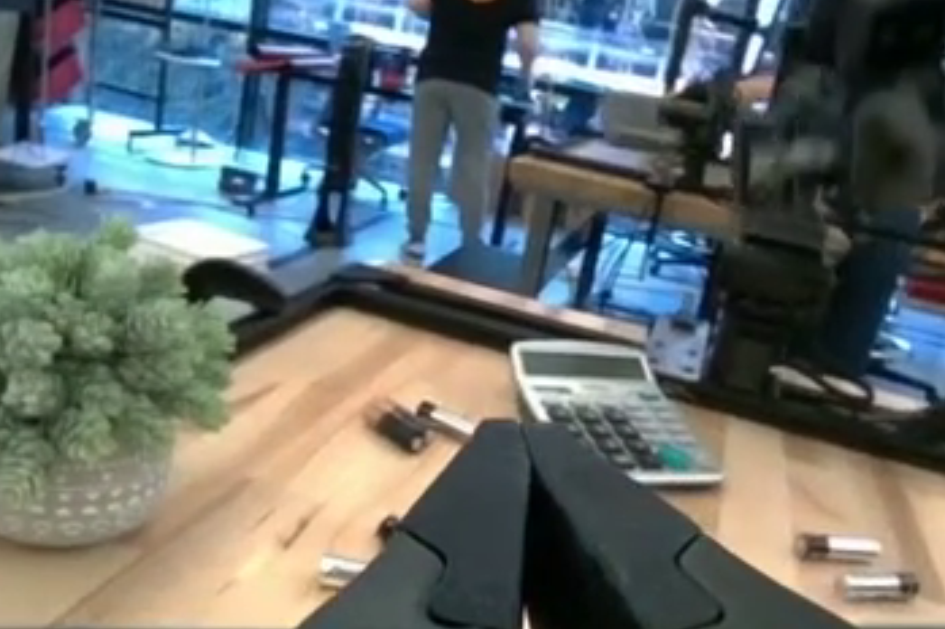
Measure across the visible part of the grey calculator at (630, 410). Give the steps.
Actual span ≈ 16.6 cm
Edge pixels: (521, 344), (718, 464)
Apparent span = √((718 − 521)² + (464 − 344)²) = 231 px
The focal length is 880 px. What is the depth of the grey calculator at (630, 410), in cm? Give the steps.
Distance = focal length × actual span ÷ apparent span = 880 × 16.6 ÷ 231 = 63.2 cm
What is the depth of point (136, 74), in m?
5.038
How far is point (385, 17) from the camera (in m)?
4.703
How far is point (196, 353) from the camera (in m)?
0.405
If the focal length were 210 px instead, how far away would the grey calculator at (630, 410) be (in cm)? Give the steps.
Distance = focal length × actual span ÷ apparent span = 210 × 16.6 ÷ 231 = 15.1 cm
